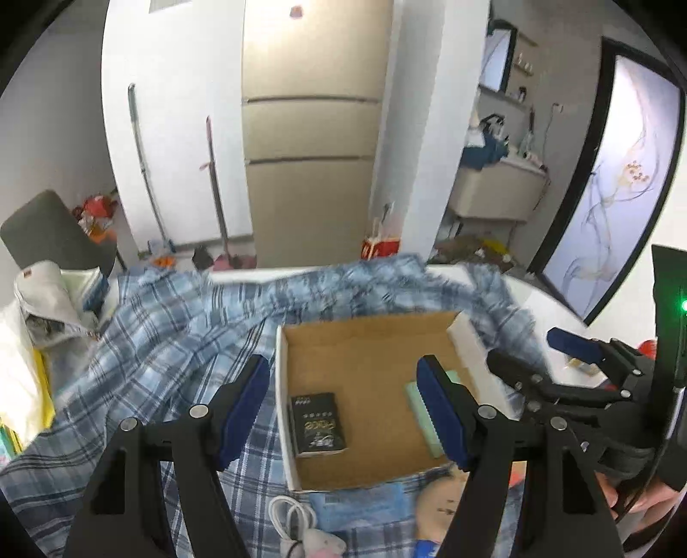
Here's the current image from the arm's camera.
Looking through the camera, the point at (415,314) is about 0.325 metres away.
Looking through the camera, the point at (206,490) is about 0.044 metres away.
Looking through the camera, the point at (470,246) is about 1.917 metres away.
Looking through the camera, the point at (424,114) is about 0.976 metres away.
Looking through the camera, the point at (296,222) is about 1.124 metres away.
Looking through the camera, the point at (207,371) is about 0.278 metres away.
